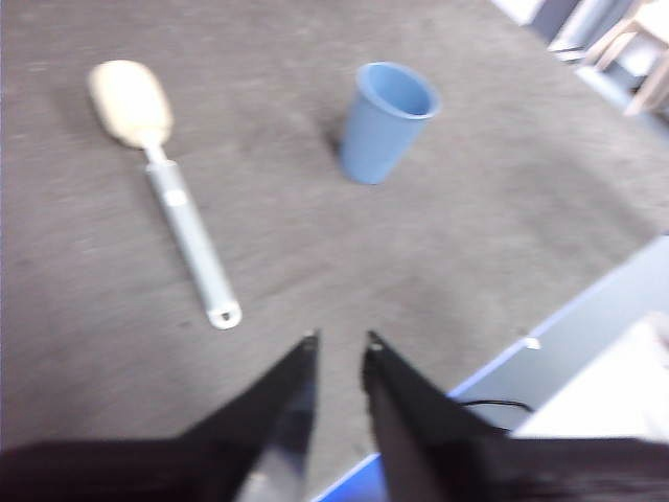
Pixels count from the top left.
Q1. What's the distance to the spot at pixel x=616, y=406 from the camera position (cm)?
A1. 46.1

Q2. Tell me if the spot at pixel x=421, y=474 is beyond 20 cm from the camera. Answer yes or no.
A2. No

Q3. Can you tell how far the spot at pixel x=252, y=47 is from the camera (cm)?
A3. 59.4

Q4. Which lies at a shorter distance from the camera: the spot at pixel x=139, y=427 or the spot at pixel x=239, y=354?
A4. spot at pixel x=139, y=427

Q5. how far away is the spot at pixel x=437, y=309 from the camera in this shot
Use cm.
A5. 45.2

